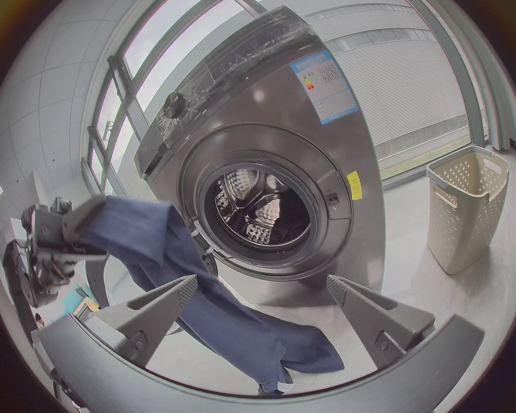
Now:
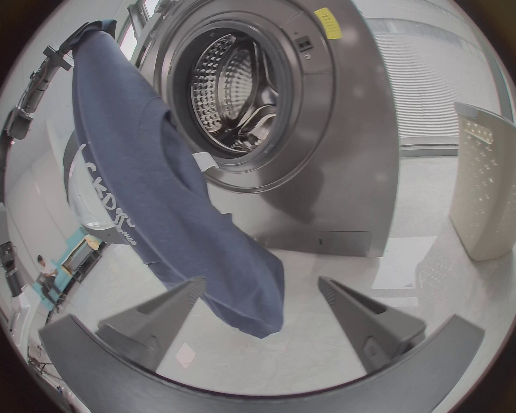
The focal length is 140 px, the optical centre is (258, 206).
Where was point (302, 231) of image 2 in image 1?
[323, 295]
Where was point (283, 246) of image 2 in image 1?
[308, 305]
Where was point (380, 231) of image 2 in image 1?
[376, 285]
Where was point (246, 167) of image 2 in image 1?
[280, 266]
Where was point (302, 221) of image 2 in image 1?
[323, 290]
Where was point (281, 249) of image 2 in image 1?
[306, 307]
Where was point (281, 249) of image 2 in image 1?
[306, 306]
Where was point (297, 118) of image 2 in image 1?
[322, 243]
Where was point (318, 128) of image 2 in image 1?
[336, 248]
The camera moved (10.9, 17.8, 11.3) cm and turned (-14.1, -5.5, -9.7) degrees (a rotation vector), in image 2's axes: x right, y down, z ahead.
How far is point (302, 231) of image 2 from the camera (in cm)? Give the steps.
Same point in image 1: (323, 295)
Lens distortion: too large to triangulate
Depth ≈ 34.2 cm
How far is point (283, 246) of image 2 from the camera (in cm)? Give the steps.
Same point in image 1: (308, 305)
Lens distortion: too large to triangulate
Depth ≈ 42.8 cm
